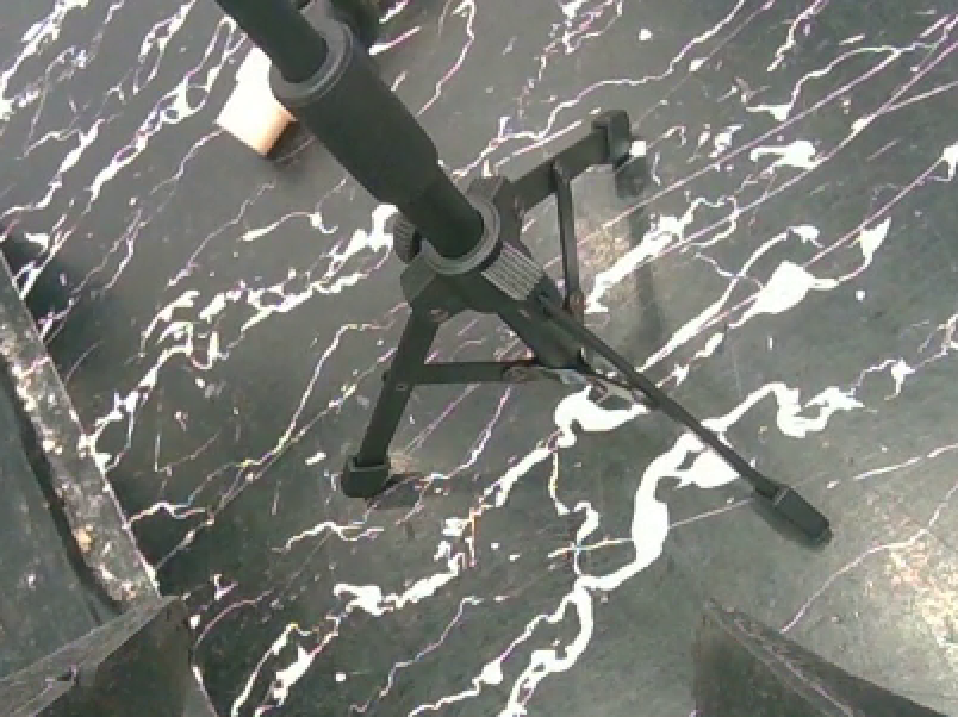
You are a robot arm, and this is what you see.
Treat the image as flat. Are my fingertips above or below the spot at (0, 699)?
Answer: Above
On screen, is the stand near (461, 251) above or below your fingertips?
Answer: Above
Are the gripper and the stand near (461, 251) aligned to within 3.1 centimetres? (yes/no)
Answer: Yes
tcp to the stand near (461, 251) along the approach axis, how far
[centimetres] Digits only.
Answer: 11.8
